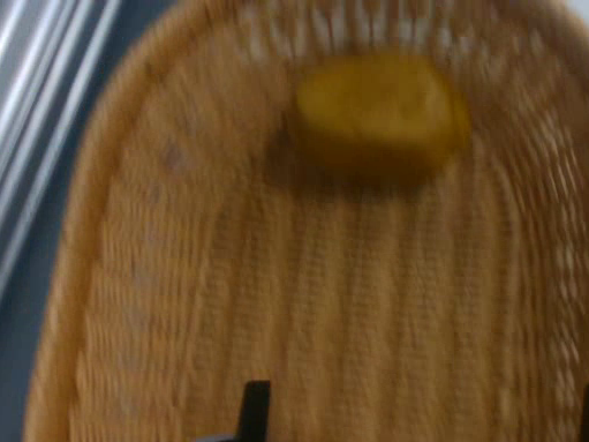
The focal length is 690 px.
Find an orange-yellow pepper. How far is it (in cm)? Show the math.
Location: (378, 112)
Edges: (300, 116), (468, 116)
Span in the image = 468 - 300 = 168 px
True span ~ 8.7 cm
Depth = focal length * true span / span in the image = 690 * 8.7 / 168 = 35.7 cm
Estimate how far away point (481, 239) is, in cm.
37.2
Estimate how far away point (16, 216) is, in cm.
44.1
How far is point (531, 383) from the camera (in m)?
0.349
